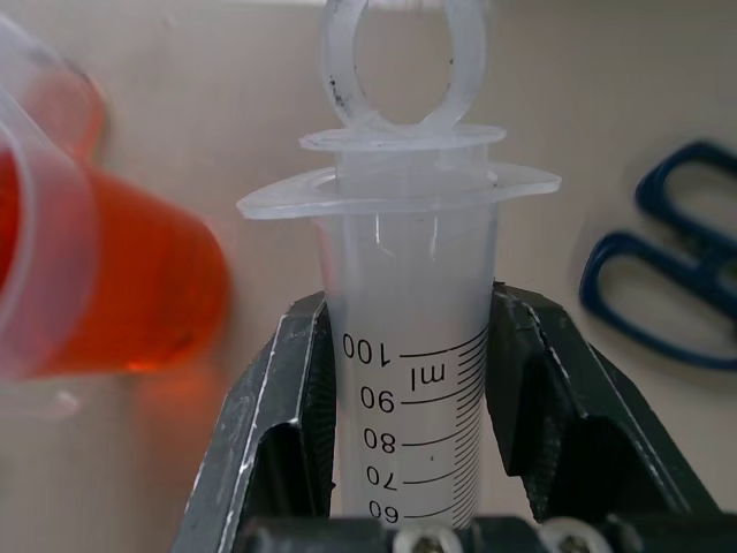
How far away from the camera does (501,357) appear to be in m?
0.08

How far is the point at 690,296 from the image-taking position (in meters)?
0.17

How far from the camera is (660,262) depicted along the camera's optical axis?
177 millimetres

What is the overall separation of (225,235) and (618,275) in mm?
176

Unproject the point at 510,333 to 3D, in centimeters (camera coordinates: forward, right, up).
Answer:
(7.9, 2.5, -1.0)

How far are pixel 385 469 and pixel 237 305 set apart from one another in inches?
5.61

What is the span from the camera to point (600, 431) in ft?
0.20

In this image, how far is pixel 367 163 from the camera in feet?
0.24

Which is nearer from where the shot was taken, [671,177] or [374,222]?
[374,222]

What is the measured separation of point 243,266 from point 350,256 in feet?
0.50

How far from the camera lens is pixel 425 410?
0.09 meters

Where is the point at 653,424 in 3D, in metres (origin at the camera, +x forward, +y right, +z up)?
(0.060, 0.038, -0.019)

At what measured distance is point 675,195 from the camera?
183 millimetres

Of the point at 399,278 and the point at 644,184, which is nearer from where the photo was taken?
the point at 399,278

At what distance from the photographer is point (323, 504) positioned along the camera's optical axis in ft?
0.23

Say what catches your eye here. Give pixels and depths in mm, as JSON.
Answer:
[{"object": "syringe", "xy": [408, 347], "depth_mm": 80}]

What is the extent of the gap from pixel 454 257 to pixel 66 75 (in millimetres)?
302

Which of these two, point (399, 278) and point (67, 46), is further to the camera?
point (67, 46)
